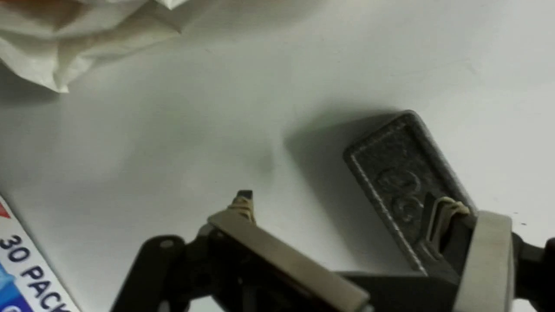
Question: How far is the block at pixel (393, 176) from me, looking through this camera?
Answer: 20.1 centimeters

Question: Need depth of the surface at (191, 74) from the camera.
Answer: 26.3 centimeters

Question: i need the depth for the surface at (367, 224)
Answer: 24.1 centimeters

